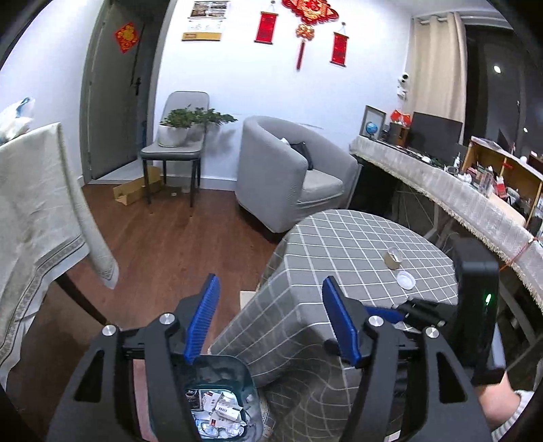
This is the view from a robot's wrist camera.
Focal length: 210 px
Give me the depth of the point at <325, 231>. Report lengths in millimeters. Around 422 mm.
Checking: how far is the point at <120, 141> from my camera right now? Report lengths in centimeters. About 184.4 cm from the camera.
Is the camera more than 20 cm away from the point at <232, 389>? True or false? true
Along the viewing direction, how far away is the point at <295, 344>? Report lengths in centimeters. Roughly 25.6 cm from the viewpoint.
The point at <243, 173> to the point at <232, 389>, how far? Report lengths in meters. My estimate is 1.124 m.
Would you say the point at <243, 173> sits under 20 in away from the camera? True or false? false
